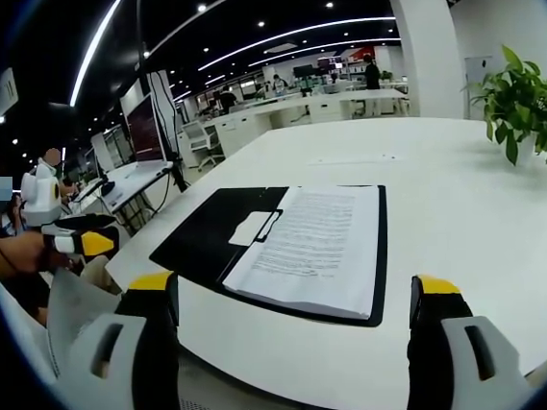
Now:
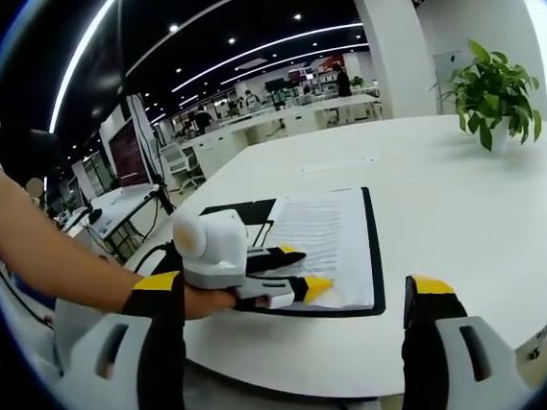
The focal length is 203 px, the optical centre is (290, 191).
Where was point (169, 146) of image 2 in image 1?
[192, 123]
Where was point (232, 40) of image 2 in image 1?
[261, 24]
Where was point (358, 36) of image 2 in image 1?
[390, 30]
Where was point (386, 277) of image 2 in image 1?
[389, 288]
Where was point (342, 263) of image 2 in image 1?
[346, 265]
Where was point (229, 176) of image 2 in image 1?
[246, 158]
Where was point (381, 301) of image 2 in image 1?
[378, 312]
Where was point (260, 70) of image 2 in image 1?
[288, 55]
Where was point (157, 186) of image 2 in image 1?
[170, 163]
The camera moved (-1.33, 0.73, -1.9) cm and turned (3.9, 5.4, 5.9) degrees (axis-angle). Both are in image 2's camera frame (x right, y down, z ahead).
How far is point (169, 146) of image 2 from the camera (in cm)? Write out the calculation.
In image 1: (192, 123)
Lens distortion: too large to triangulate
Estimated depth ~ 291.7 cm
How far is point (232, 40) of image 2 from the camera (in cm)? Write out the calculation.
In image 1: (261, 24)
Lens distortion: too large to triangulate
Estimated depth ~ 362.3 cm
